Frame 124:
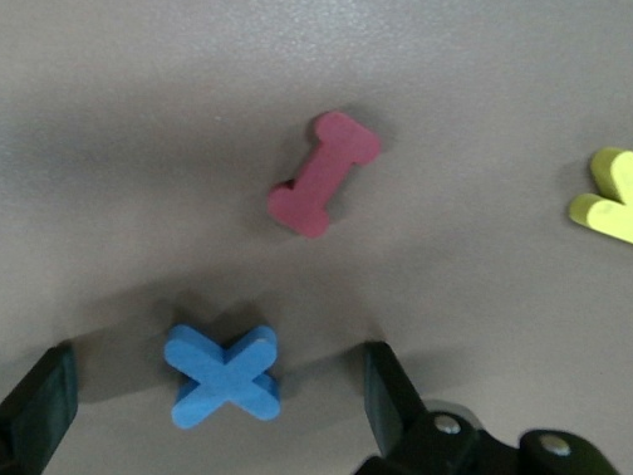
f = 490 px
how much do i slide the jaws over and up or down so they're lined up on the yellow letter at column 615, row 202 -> right: 106mm, up: 57mm
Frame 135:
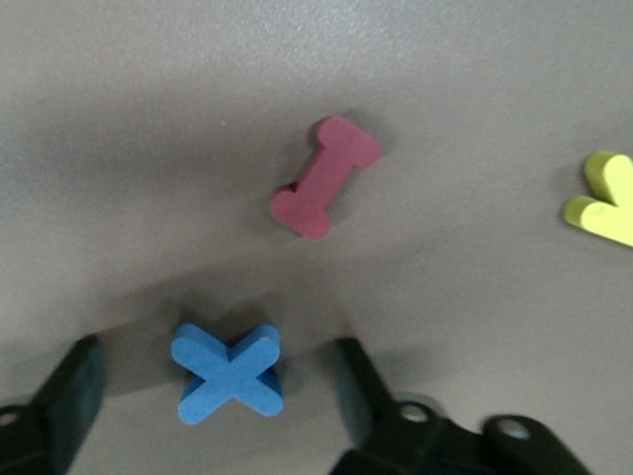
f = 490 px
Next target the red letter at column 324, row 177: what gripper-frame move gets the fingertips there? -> right: 30mm, up: 63mm, back: 29mm
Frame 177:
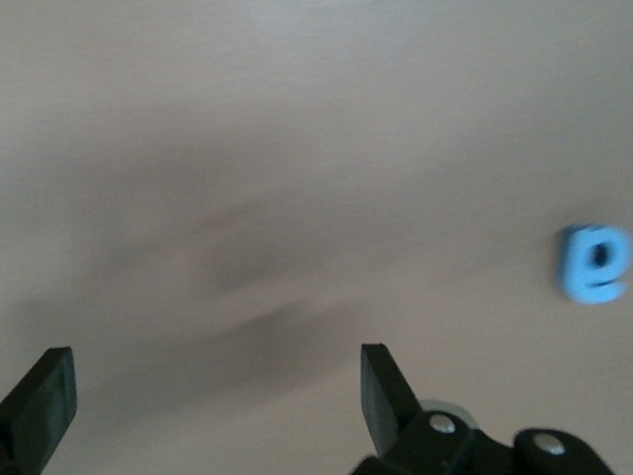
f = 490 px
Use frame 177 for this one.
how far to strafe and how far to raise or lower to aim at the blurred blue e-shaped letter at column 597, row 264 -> right: 159mm, up: 17mm
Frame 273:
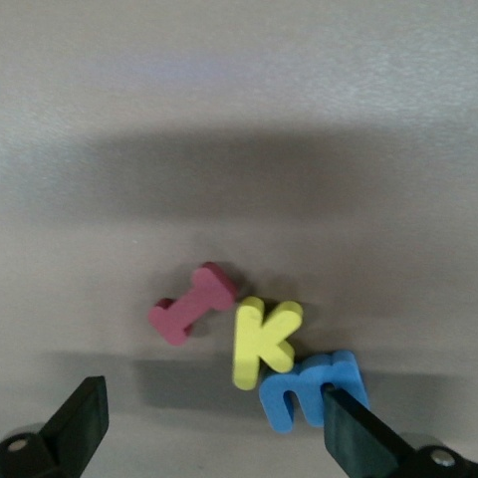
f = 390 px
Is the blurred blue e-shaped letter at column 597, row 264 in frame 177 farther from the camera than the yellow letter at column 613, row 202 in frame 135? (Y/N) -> Y
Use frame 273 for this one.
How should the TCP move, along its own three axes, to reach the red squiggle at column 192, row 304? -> left: 8mm, up: 41mm, back: 26mm
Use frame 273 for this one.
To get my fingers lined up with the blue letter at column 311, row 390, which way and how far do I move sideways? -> right: 33mm
